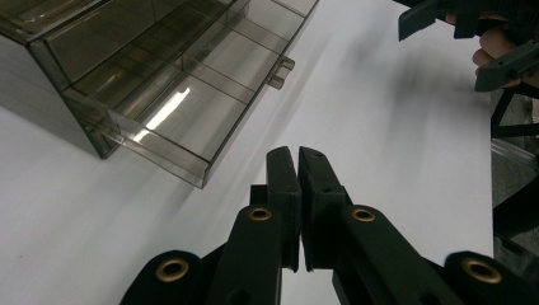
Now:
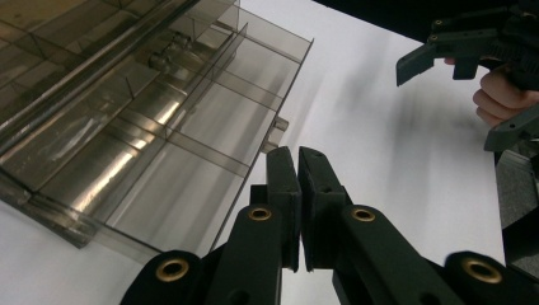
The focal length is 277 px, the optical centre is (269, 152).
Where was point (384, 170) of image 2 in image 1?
[383, 121]
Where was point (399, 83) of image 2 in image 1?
[401, 38]
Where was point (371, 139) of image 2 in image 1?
[373, 94]
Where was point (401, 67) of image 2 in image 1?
[403, 21]
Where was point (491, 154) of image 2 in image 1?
[488, 115]
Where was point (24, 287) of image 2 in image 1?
[54, 186]
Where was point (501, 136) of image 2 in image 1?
[490, 74]
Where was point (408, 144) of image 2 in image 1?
[408, 101]
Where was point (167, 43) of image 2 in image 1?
out of view
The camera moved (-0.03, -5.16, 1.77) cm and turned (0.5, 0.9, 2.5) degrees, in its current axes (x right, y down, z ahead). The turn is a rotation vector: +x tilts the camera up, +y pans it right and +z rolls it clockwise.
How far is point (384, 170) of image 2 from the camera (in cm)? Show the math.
Match in image 1: (383, 121)
Lens distortion: small
Corrected for the turn = (383, 121) rotated by (-0.5, -0.9, -2.5) degrees = (376, 119)
Parallax in y = 119 - 170 = -51 px
Pixels from centre = 119 - 152 = -33 px
Depth = (focal length * move down - pixels from centre * move ahead) / parallax = (277 * (-5.16) - (-33) * 1.77) / (-51) = (-1429.32 - (-58.41)) / (-51) = -1370.91 / (-51) = 26.9 cm
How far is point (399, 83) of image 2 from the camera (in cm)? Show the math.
Match in image 1: (401, 38)
Lens distortion: small
Corrected for the turn = (401, 38) rotated by (-0.5, -0.9, -2.5) degrees = (390, 36)
Parallax in y = 36 - 83 = -47 px
Pixels from centre = 36 - 152 = -116 px
Depth = (focal length * move down - pixels from centre * move ahead) / parallax = (277 * (-5.16) - (-116) * 1.77) / (-47) = (-1429.32 - (-205.32)) / (-47) = -1224 / (-47) = 26.0 cm
